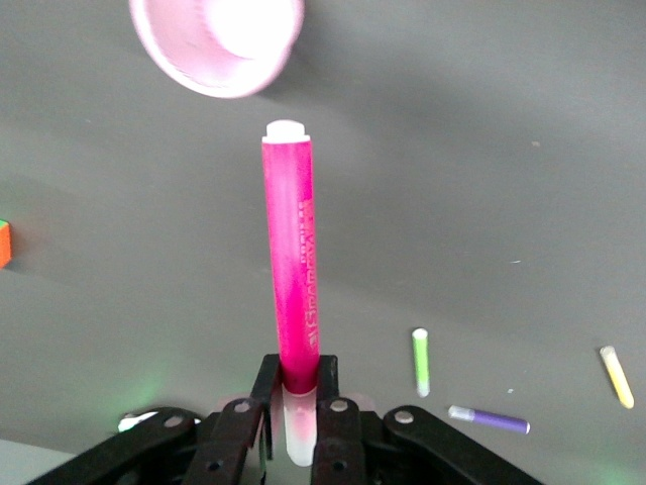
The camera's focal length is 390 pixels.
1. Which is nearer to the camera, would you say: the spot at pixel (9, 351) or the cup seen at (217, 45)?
cup seen at (217, 45)
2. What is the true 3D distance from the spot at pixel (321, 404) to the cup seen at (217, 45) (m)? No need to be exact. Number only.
0.29
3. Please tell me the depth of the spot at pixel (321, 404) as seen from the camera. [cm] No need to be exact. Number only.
12
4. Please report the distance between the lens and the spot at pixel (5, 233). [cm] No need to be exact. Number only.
44
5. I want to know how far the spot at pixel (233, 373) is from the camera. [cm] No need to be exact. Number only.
58
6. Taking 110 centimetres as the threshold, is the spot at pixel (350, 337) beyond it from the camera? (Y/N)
N
